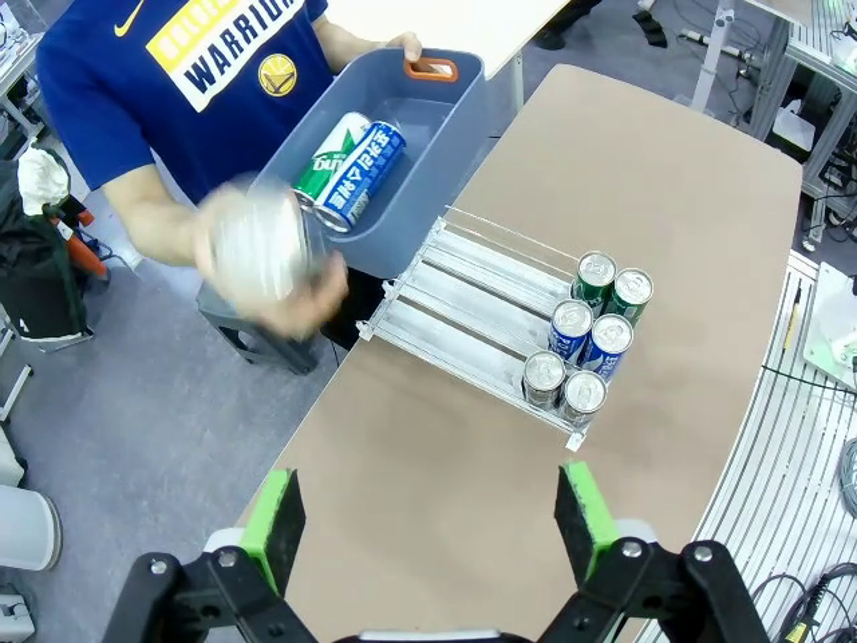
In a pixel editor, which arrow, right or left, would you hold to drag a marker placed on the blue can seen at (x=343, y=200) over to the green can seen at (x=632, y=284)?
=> right
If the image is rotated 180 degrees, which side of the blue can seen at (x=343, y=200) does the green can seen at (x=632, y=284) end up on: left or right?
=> left
